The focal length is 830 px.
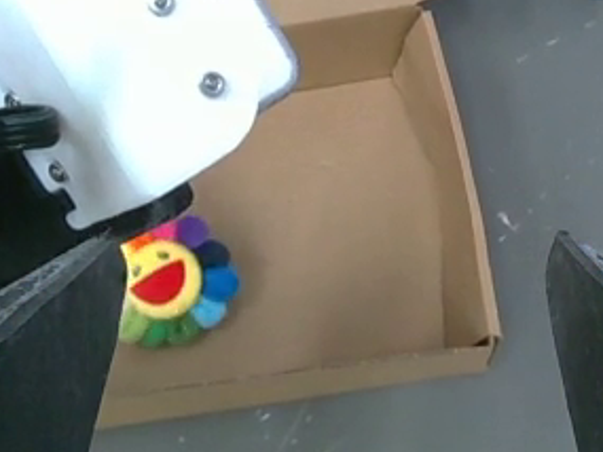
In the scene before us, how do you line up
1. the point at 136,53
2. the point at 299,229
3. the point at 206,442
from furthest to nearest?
the point at 299,229 → the point at 206,442 → the point at 136,53

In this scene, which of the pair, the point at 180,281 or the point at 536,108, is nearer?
the point at 180,281

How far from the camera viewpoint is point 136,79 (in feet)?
0.560

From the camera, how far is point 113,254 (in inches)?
5.76

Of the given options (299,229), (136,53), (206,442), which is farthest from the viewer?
(299,229)

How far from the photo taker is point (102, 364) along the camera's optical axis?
0.469 feet

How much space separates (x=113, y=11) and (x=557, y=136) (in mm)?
349

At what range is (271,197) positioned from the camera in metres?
0.470

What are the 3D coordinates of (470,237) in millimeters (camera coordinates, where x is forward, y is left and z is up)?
(386, -79, -5)

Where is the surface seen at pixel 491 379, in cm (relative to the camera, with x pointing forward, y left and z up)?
(41.9, -9.6, -7.6)

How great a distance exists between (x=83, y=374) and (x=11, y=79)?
3.39 inches

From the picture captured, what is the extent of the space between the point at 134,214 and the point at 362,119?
0.279 meters

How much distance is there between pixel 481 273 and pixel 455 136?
0.071 meters

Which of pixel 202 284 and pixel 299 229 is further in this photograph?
pixel 299 229

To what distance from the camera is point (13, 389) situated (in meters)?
0.105

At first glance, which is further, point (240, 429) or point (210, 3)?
point (240, 429)

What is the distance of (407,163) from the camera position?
46.8 cm

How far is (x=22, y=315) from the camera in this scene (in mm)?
108

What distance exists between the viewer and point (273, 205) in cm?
46.8

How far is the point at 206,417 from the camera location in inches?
16.93

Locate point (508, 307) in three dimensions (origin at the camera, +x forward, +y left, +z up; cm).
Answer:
(43.1, -10.8, -4.2)

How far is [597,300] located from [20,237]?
159mm

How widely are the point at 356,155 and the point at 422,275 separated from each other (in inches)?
3.17
